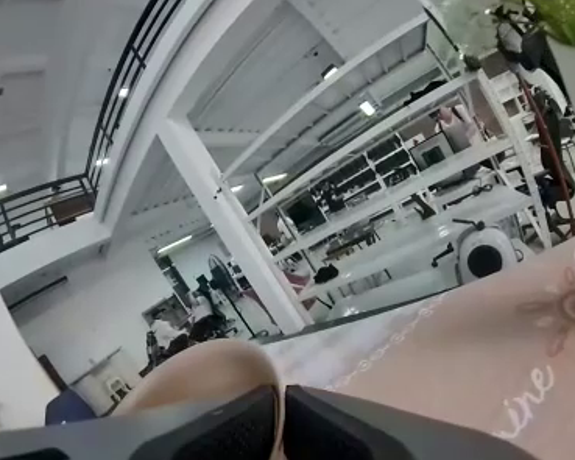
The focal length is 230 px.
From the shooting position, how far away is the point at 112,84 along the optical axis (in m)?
2.519

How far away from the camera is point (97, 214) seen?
127.89 inches

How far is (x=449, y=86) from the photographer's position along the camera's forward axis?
3.587ft

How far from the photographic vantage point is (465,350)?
0.168 meters

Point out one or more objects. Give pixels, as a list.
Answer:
- bowl [195, 378]

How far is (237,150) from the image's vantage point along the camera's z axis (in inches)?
165.57

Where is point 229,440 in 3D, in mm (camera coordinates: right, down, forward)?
(-20, 72, 61)

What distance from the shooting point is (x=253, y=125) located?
3.783 meters

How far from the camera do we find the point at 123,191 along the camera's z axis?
275.3cm

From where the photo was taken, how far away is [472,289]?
239mm

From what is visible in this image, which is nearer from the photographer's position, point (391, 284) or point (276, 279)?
point (276, 279)

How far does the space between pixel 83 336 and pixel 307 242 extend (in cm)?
441.6

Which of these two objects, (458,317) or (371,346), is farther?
(371,346)

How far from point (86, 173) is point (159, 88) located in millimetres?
2983

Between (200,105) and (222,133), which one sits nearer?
(200,105)

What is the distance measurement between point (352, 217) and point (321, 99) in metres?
0.868

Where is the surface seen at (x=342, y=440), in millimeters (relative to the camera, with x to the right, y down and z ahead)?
(19, 68, 57)

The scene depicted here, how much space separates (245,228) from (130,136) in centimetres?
170.3
